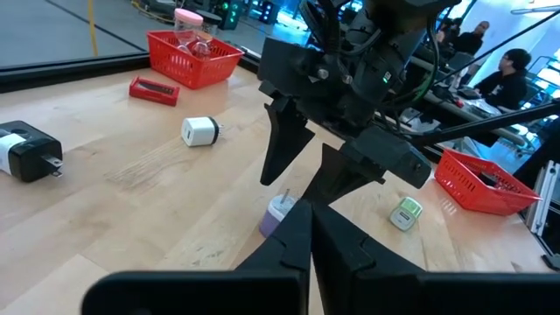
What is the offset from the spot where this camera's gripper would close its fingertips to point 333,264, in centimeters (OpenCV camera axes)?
(0.3, 0.8, -3.6)

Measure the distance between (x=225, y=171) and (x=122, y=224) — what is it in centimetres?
12.4

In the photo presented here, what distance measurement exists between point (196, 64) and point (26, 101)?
214 millimetres

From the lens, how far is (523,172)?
568 millimetres

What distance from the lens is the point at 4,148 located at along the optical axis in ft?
0.670

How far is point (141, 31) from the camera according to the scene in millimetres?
3006

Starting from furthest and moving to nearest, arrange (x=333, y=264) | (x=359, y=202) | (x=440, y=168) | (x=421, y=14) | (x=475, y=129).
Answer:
(x=475, y=129) > (x=440, y=168) > (x=359, y=202) > (x=421, y=14) > (x=333, y=264)

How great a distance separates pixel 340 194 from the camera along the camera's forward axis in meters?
0.232

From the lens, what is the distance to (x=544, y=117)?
51.6 centimetres

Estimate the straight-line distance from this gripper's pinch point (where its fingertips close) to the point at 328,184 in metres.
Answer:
0.112

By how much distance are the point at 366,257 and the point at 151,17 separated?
4.291 metres

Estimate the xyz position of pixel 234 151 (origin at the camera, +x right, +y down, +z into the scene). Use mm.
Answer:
(-61, -11, 364)

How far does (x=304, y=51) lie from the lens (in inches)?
7.11

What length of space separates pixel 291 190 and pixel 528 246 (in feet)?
1.344

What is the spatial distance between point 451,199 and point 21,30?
2995 mm

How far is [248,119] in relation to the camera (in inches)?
17.91

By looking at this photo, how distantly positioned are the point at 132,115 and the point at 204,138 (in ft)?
0.314

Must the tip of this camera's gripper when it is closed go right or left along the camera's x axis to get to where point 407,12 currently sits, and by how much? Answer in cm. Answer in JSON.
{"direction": "right", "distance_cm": 6.6}

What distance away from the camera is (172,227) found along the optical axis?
0.777ft

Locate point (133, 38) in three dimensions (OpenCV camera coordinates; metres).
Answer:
(-1.473, -1.212, 2.780)

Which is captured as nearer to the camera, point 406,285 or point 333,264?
point 406,285

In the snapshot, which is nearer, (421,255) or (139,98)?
(421,255)

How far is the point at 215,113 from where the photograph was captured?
43.0cm

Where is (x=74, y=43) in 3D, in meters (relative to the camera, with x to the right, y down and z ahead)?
(-1.675, -0.946, 2.263)

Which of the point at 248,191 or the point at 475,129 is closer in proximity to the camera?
the point at 248,191

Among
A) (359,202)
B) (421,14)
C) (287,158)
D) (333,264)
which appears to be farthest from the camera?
(359,202)

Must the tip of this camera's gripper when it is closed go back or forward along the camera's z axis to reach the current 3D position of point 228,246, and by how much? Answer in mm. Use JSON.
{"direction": "forward", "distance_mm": 133}
